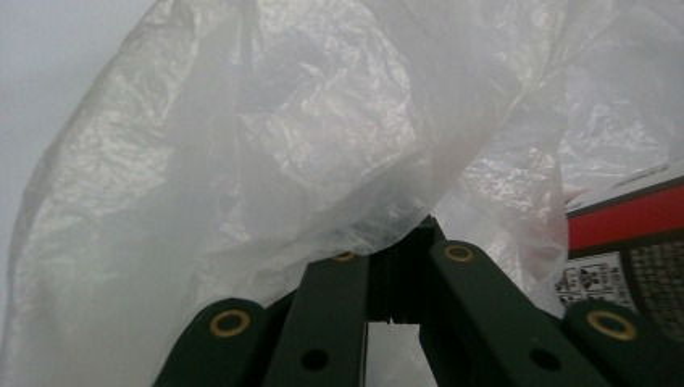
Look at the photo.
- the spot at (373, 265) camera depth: 0.085 meters
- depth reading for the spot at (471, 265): 0.071 meters
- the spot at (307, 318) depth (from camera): 0.059 meters
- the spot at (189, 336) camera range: 0.056 meters
